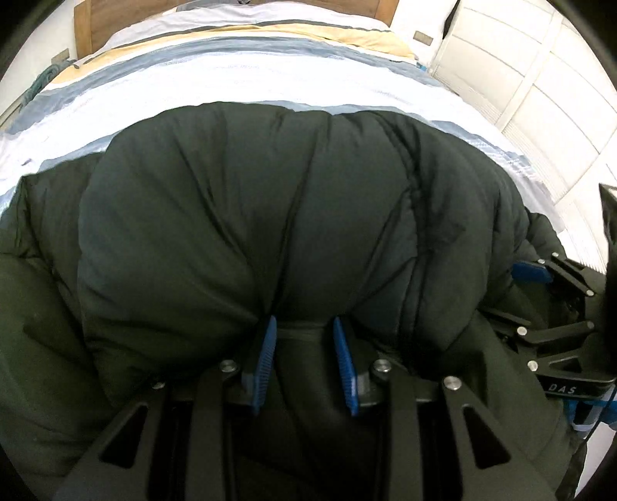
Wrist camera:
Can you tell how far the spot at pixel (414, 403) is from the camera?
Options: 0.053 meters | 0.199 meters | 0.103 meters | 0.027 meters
0.053 meters

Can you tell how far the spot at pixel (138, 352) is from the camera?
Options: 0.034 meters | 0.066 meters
0.066 meters

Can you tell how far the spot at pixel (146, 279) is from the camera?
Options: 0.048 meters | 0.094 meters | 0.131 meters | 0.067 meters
0.067 meters

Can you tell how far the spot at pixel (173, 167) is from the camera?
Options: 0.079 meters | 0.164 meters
0.079 meters

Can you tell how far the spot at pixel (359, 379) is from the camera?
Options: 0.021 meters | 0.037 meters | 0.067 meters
0.067 meters

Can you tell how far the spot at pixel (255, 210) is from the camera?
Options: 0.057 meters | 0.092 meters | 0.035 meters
0.092 meters

